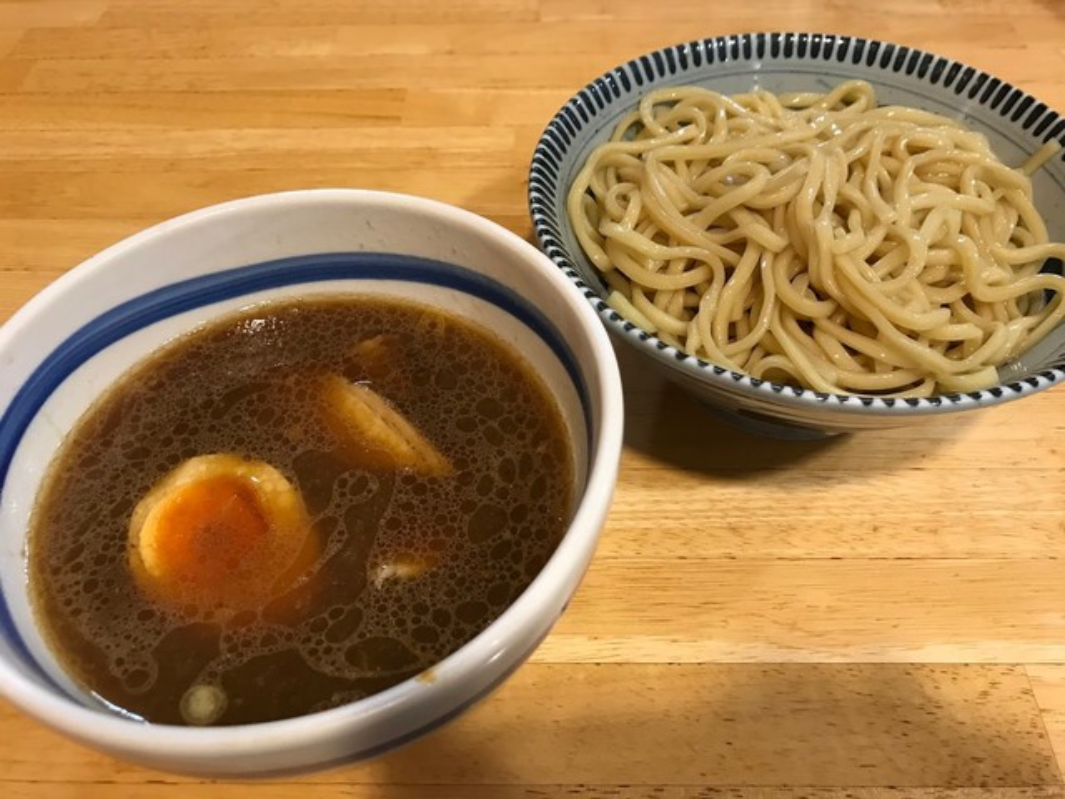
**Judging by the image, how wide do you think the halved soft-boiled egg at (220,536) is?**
About 1.7 in

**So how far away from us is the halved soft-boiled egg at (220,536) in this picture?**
About 12.2 in

